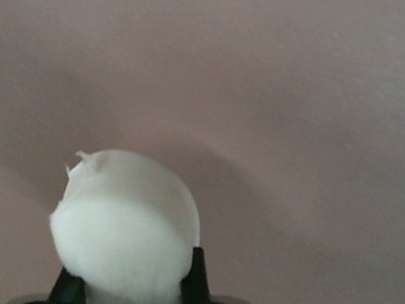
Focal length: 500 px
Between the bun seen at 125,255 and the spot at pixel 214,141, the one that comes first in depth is the bun seen at 125,255.
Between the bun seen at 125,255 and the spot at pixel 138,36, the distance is 98 mm.
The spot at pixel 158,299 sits 139 mm from the camera.
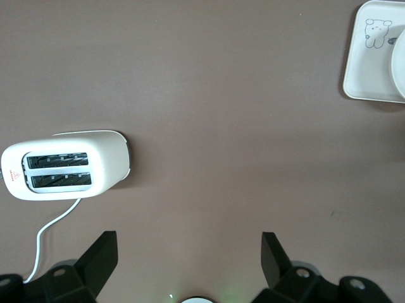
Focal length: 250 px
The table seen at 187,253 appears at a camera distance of 698 mm.
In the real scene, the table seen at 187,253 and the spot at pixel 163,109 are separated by 407 mm, point to point.
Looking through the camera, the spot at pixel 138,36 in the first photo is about 199 mm away.
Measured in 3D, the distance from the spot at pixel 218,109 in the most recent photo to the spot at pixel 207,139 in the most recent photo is 81 mm.
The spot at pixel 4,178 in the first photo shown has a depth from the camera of 221 mm.
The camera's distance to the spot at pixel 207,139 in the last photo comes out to 638 mm.
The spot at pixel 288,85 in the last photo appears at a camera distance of 606 mm.
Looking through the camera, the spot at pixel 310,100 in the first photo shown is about 207 mm away.
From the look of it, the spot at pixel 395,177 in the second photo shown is 634 mm from the camera.
